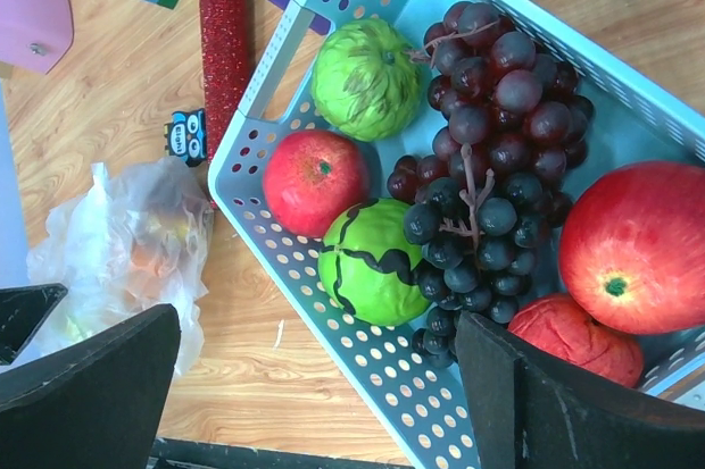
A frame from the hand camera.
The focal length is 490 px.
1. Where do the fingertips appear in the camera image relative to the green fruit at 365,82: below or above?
below
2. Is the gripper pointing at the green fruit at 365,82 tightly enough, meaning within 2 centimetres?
no
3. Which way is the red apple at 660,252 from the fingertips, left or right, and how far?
13.7 centimetres right
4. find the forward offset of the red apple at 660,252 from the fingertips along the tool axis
4.5 centimetres
